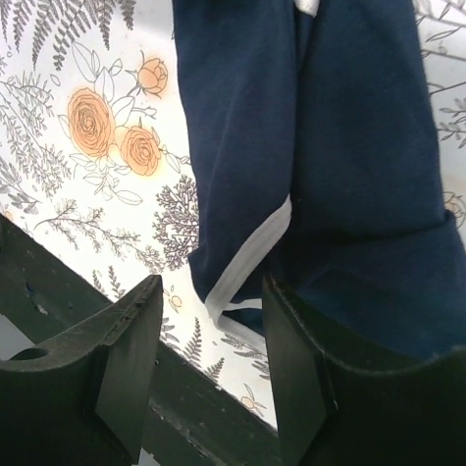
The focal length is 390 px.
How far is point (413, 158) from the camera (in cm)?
12.6
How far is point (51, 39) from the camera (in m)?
0.220
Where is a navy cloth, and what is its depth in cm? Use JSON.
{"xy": [307, 108], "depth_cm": 13.9}
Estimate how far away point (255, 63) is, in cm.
13.9
